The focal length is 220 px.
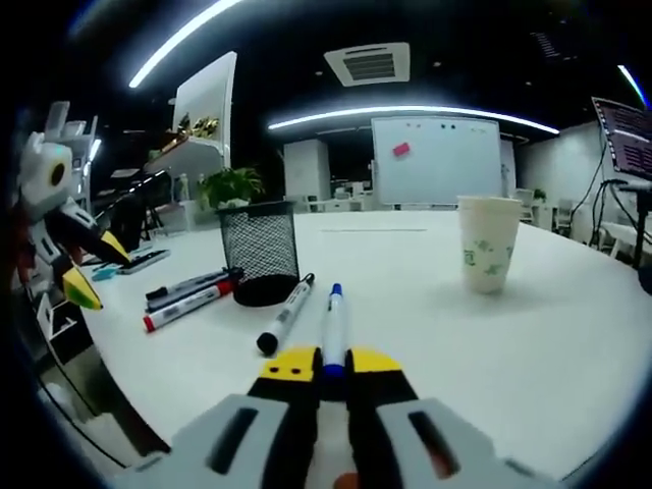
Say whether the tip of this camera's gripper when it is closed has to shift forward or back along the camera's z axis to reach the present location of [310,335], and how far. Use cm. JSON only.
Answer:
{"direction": "forward", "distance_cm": 2.2}

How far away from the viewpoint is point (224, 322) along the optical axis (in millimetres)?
166

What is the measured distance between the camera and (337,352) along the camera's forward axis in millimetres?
110

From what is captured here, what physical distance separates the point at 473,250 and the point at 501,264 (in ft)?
0.11

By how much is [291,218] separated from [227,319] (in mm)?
117

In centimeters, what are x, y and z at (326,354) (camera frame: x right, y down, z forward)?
(-0.5, 6.1, 10.9)

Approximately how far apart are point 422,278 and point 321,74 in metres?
3.25

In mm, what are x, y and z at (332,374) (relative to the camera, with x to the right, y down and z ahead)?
(-1, 64, 92)

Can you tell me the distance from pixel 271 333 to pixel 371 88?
12.312ft

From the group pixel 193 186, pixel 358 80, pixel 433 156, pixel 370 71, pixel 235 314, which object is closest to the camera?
pixel 235 314

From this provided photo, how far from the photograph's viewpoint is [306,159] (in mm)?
5701

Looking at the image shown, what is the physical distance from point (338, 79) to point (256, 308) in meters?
3.43

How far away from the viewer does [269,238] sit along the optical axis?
0.19m

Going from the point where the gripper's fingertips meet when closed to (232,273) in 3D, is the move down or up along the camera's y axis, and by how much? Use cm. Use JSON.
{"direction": "up", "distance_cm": 2.7}

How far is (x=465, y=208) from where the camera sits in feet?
0.58

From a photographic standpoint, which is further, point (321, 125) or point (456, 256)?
point (321, 125)

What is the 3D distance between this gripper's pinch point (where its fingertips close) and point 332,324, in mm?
20

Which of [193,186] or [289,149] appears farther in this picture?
[289,149]

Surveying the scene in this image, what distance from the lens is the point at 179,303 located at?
0.561 ft

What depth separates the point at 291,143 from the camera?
566.9cm

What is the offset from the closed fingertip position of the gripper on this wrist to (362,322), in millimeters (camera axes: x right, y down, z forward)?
(10, 7, 35)

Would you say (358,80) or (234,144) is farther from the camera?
(234,144)

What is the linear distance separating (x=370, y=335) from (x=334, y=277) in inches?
4.88

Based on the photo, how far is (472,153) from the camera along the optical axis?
42.39 inches

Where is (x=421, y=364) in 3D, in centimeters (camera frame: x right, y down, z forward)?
(5.2, 7.2, 10.8)

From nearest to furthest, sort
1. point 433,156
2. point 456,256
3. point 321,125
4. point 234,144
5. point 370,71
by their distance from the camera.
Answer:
point 456,256 < point 433,156 < point 370,71 < point 234,144 < point 321,125

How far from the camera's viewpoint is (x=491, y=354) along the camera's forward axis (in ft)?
0.32
